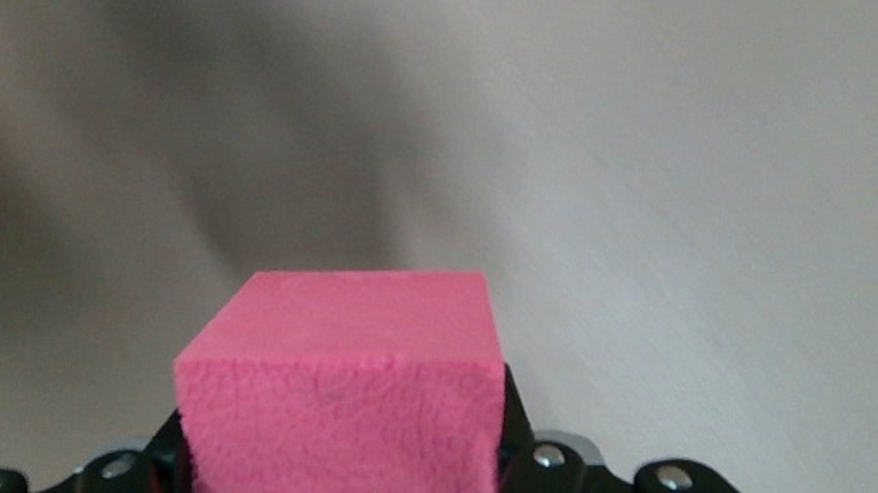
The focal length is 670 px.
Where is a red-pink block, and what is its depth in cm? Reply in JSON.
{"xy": [340, 395], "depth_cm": 11.7}
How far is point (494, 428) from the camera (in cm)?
11.8
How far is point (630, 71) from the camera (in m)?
0.262
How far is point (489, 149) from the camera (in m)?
0.266
